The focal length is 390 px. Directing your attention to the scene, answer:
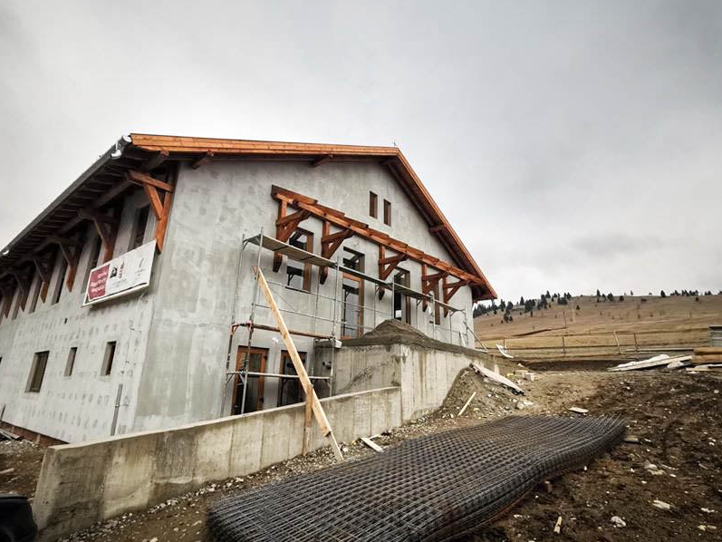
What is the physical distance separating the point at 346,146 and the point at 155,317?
9.36m

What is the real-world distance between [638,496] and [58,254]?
754 inches

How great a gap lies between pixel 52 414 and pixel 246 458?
8.27 m

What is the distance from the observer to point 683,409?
9.38m

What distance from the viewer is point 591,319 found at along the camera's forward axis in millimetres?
68225

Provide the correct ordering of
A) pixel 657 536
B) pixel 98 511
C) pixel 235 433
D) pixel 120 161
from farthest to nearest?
pixel 120 161, pixel 235 433, pixel 98 511, pixel 657 536

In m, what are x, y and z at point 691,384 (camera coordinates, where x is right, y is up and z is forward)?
(9.34, -3.20, 11.01)

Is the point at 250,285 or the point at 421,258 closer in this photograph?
the point at 250,285

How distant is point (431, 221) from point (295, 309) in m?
10.6

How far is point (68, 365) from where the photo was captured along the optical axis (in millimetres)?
11799

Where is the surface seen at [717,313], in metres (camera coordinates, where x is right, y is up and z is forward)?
(51.42, -6.03, 55.91)

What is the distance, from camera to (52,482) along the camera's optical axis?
200 inches

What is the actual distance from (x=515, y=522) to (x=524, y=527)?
13 cm

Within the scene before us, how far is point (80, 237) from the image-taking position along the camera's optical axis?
45.5 ft

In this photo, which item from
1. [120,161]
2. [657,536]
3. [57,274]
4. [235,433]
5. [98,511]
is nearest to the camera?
[657,536]

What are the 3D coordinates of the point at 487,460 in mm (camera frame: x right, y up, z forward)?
(1941, -2897, 6038)

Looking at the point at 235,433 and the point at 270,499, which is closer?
the point at 270,499

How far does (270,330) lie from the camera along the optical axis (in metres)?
11.3

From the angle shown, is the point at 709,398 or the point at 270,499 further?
the point at 709,398

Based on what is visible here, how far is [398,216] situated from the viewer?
18329 millimetres

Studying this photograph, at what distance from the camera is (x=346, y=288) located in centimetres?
1503

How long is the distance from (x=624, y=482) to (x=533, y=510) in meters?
1.98

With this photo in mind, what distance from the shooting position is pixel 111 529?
17.4 feet
